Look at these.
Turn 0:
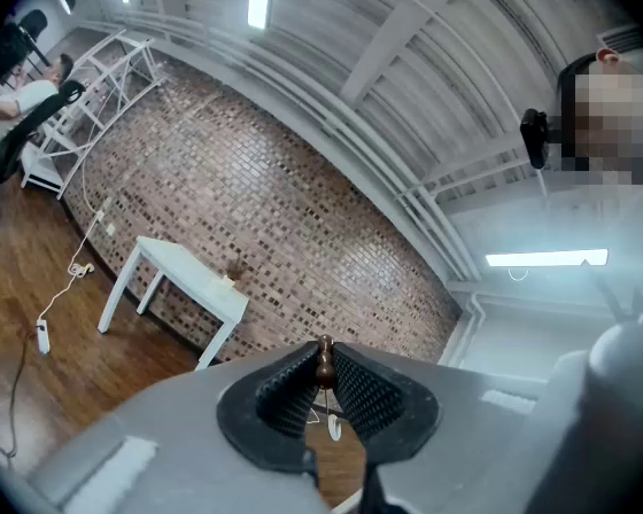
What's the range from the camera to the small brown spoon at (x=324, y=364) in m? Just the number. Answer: 0.09
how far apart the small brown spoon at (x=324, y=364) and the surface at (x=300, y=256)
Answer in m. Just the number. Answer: 1.57
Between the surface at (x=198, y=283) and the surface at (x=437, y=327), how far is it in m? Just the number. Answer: 3.17
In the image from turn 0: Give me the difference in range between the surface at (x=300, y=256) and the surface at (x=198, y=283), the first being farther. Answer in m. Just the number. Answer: 0.71
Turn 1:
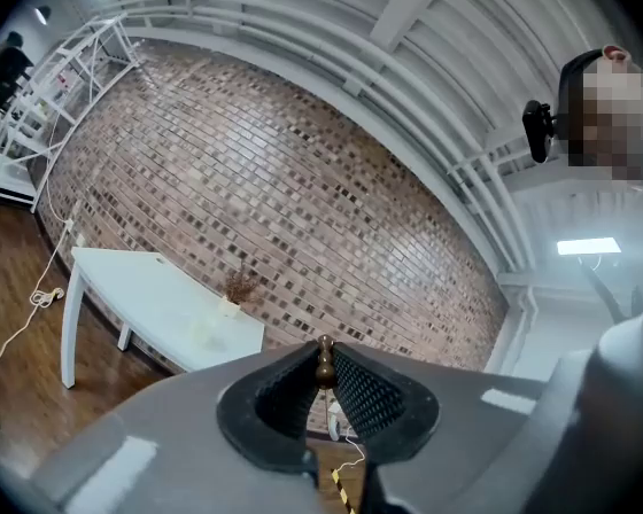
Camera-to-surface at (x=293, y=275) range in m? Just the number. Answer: 1.05
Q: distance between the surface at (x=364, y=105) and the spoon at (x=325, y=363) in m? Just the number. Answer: 1.84
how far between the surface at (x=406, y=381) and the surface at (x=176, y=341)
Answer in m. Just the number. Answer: 0.62
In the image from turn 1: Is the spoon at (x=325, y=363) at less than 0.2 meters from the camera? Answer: yes
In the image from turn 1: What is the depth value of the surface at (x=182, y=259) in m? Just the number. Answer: 0.87
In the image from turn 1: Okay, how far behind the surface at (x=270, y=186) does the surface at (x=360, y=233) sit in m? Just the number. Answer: 0.16
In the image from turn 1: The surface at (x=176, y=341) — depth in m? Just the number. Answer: 0.40
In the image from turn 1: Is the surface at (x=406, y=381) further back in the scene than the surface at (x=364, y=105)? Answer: no
